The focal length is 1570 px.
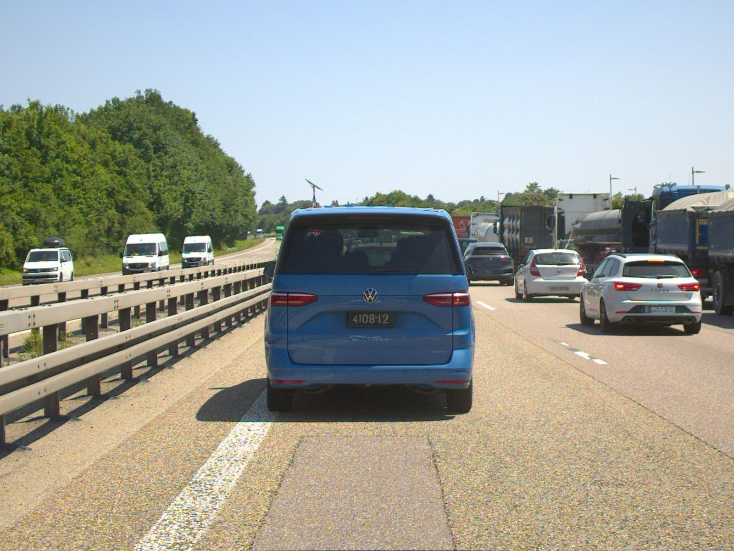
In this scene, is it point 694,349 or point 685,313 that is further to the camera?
point 685,313

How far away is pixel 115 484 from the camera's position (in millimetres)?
9950

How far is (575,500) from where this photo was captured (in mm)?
9475

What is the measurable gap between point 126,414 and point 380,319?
2.61 meters

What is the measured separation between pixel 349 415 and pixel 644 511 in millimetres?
5369

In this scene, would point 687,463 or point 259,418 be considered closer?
point 687,463

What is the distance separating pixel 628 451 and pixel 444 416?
266cm

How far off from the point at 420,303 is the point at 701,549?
5633 millimetres

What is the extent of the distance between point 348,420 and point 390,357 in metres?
0.78

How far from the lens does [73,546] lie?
7990 millimetres

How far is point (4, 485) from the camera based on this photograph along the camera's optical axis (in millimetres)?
10008

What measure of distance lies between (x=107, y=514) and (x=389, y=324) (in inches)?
196

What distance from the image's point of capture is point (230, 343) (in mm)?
24653

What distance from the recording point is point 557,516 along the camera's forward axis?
889 centimetres

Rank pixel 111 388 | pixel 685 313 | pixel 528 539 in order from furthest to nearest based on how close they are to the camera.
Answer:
pixel 685 313 > pixel 111 388 > pixel 528 539

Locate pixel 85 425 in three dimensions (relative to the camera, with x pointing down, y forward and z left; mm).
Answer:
(1263, 13305, 2384)

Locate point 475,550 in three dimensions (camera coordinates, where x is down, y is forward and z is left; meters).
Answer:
(1.38, 7.91, -0.54)

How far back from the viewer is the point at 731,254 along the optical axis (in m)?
35.5

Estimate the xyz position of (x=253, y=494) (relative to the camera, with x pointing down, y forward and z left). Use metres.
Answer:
(1.35, 9.73, 0.70)

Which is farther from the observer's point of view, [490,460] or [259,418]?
[259,418]

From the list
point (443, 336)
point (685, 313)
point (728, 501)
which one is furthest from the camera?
point (685, 313)

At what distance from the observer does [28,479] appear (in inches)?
403

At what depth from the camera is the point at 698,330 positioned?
2895 centimetres
